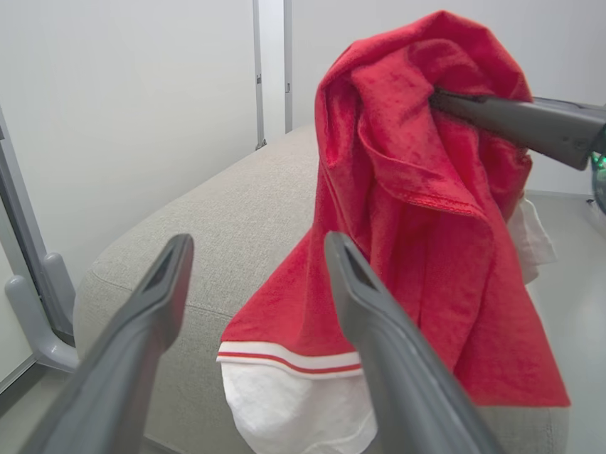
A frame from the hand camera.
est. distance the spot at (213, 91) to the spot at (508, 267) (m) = 1.150
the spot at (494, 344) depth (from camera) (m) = 0.186
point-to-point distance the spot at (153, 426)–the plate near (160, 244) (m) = Not found
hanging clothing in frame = YES
